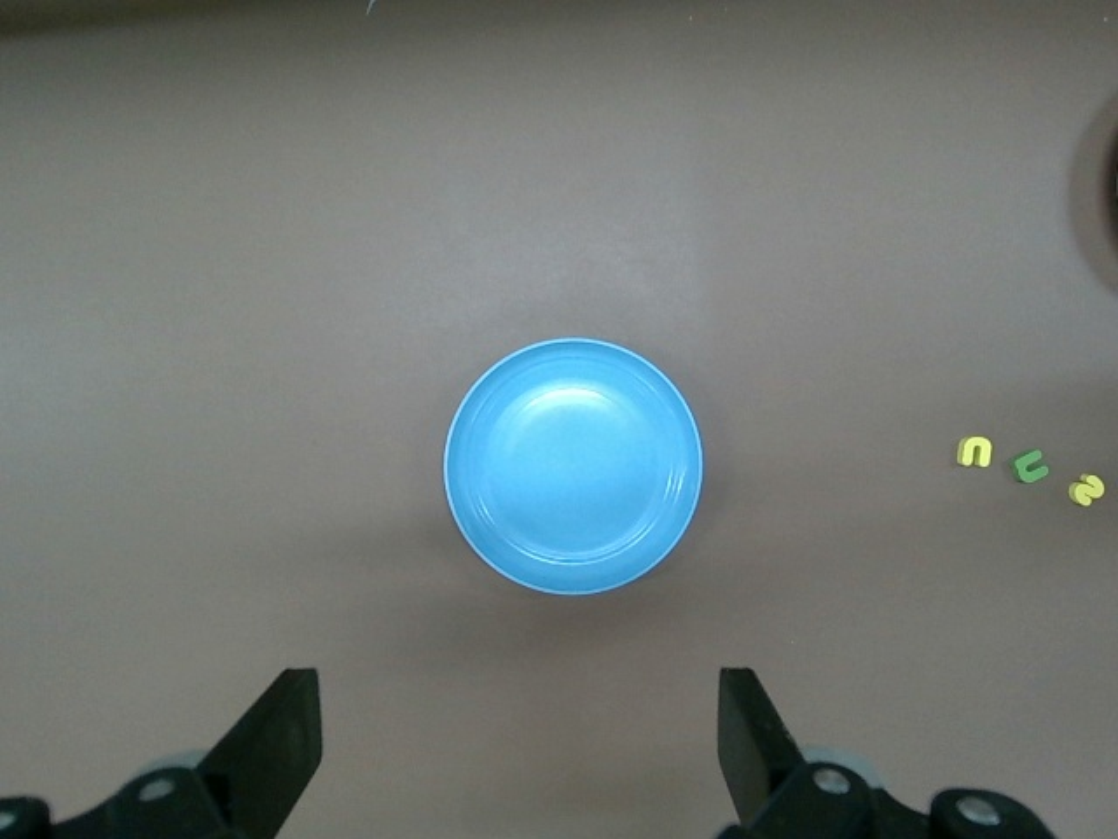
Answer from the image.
[request] Depth reading at the blue plate (meters)? Tell me briefly.
[reply] I'd estimate 0.537 m.
[request] is the blue plate over 0.1 m wide
[reply] Yes
